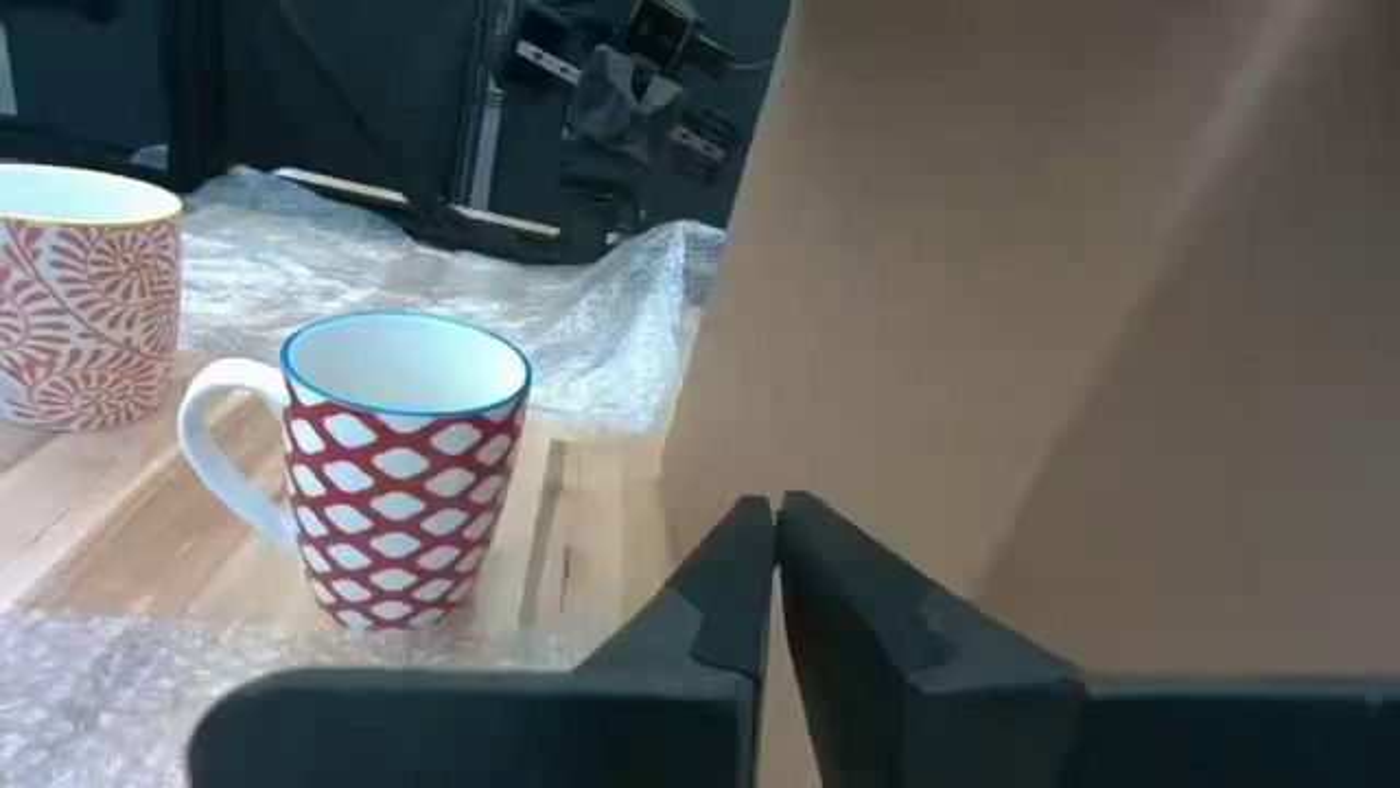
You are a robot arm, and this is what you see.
[request] What gripper opening do I need for the red-and-white lattice mug at (x=405, y=473)?
[reply] 110 mm
[request] Need depth of the red-and-white lattice mug at (x=405, y=473) from the camera.
[reply] Somewhere near 229 mm.
